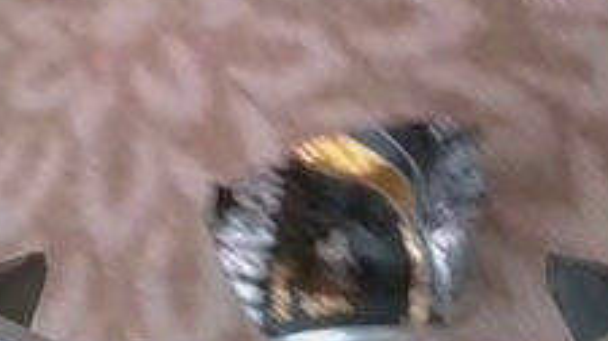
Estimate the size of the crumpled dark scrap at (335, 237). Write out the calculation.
True size ≈ 8.5 cm
Endpoints: (220, 260), (480, 210)
Size in the image = √((480 − 220)² + (260 − 210)²) = 265 px
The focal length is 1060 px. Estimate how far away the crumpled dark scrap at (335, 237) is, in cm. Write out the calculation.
Depth = focal length × true size ÷ size in the image = 1060 × 8.5 ÷ 265 = 34.0 cm
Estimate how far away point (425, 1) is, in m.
0.418
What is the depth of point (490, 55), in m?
0.394
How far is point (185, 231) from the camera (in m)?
0.403
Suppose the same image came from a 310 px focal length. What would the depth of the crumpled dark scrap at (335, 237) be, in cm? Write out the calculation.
Depth = focal length × true size ÷ size in the image = 310 × 8.5 ÷ 265 = 9.9 cm
